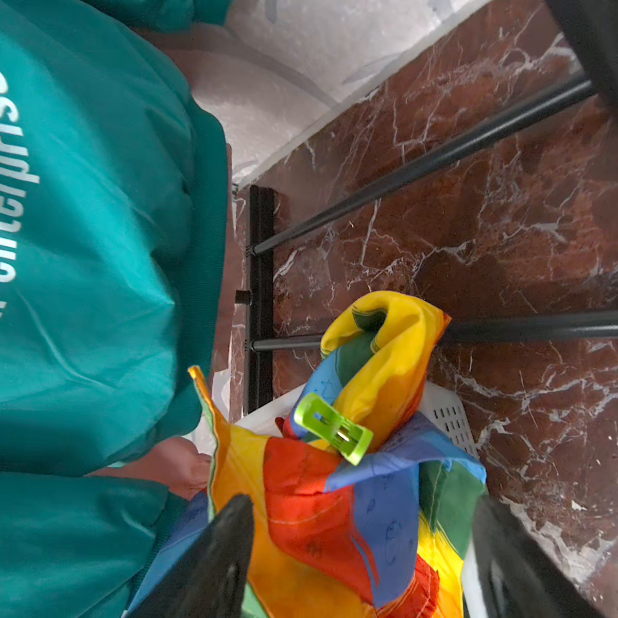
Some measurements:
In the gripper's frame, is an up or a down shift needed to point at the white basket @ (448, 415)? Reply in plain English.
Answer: It's down in the gripper's frame.
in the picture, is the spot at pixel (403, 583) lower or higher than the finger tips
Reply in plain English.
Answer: In the picture, the spot at pixel (403, 583) appears lower than the finger tips.
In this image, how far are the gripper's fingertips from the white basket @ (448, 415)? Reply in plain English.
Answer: Something like 8.0 inches.
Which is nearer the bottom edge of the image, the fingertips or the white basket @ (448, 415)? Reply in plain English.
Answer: The fingertips are closer to the bottom edge than the white basket @ (448, 415).
